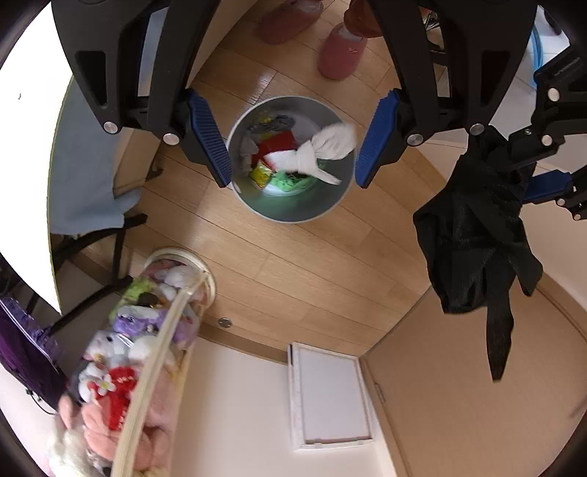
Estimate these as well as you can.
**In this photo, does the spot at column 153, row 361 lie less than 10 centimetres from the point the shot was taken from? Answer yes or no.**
no

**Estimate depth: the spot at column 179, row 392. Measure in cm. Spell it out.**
forty centimetres

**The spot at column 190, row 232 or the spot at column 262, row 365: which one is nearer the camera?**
the spot at column 190, row 232

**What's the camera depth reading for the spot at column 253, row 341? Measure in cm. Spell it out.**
eighty-nine centimetres

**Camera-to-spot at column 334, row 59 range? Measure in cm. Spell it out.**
forty-six centimetres

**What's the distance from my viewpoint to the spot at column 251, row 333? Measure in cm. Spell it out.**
eighty-seven centimetres

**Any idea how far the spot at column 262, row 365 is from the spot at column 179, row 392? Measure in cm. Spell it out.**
forty-six centimetres

